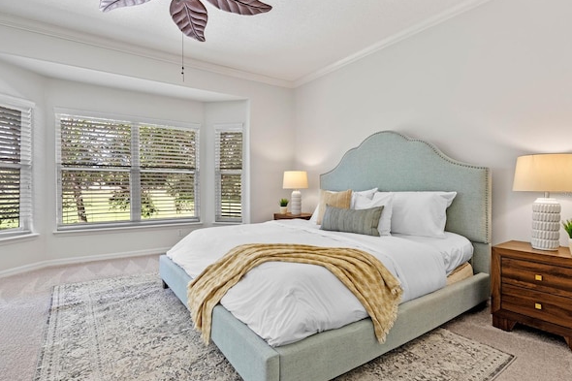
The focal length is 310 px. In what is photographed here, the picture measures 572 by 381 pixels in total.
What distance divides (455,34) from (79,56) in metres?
4.17

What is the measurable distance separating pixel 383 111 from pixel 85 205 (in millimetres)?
4228

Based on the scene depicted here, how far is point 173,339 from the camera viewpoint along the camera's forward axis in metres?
2.16

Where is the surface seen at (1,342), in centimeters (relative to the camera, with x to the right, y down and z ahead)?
(-196, 105, 212)

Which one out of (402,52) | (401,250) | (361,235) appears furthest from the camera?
(402,52)

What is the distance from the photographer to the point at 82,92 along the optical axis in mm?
4269

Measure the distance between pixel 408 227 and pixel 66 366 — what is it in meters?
2.81

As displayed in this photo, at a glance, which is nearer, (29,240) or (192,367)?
(192,367)

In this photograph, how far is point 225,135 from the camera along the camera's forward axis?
5.21 metres

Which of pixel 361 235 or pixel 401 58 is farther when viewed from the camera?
pixel 401 58

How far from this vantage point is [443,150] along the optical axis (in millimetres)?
3250

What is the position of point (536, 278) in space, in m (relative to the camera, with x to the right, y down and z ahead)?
(1.74, 0.61, 2.14)

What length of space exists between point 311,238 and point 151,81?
10.3 ft

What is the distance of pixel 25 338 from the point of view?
2178mm

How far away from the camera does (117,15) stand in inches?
127

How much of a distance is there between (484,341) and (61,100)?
533 centimetres

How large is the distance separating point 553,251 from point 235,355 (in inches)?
89.9

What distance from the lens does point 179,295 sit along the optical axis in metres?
2.54

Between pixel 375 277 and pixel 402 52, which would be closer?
pixel 375 277

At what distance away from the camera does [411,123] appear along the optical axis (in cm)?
353

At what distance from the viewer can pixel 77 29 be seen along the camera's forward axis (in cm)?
354

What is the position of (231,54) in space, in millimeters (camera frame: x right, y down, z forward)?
(-740, -1834, 4203)

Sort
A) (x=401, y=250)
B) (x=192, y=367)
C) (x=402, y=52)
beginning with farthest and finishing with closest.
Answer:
(x=402, y=52)
(x=401, y=250)
(x=192, y=367)
